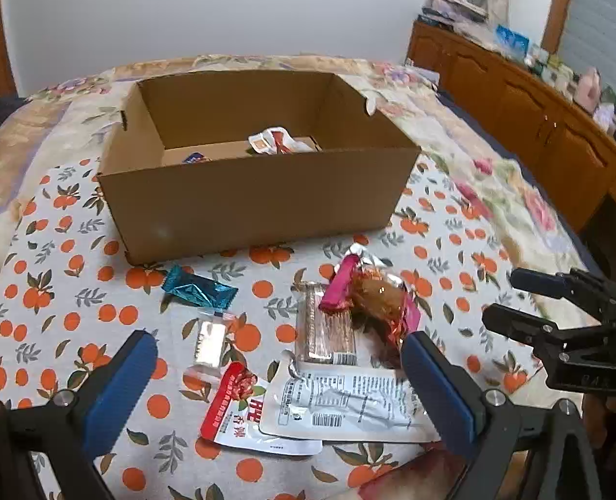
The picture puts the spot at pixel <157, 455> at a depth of 173 millimeters.
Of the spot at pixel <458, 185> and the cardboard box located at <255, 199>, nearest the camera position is the cardboard box located at <255, 199>.
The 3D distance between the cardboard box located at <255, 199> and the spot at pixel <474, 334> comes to 283 millimeters.
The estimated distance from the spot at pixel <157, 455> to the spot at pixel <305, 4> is 1948 millimeters.
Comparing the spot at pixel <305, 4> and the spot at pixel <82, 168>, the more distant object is the spot at pixel <305, 4>.
